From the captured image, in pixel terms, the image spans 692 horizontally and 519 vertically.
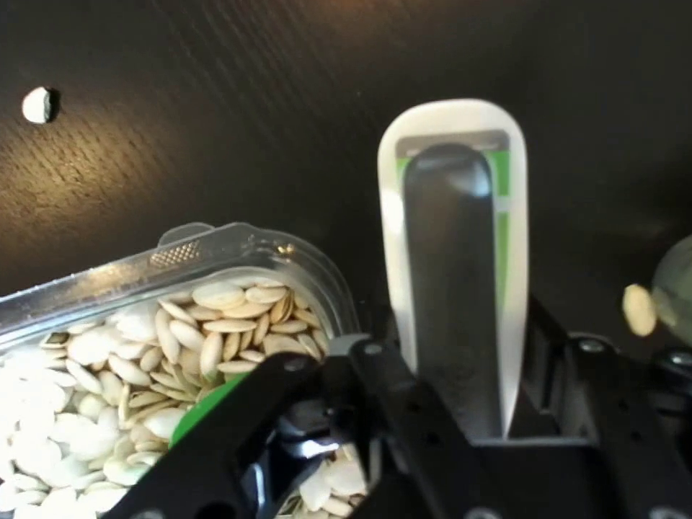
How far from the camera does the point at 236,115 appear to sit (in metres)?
0.213

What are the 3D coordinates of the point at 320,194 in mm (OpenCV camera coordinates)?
(-10, -27, 217)

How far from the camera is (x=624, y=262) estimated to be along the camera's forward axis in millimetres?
212

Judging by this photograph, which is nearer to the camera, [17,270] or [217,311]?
[217,311]

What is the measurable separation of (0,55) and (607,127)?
0.242 metres

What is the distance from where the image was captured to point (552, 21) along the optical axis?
7.66 inches

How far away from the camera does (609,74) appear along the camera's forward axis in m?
0.197

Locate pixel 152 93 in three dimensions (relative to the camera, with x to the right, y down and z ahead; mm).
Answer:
(-77, -67, 214)

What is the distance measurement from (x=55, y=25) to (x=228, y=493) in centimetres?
20.5

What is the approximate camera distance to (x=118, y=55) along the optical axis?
0.695ft

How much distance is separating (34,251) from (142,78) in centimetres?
9.0

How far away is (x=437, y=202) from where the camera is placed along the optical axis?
13.7cm

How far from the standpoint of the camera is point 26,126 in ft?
0.728

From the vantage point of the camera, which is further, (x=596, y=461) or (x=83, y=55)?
(x=83, y=55)

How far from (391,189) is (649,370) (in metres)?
0.077

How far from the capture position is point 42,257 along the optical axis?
0.770 feet

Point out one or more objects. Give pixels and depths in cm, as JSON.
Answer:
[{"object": "loose white seed", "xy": [38, 106], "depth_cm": 22.0}, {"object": "cream seed", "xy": [639, 311], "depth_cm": 21.5}]
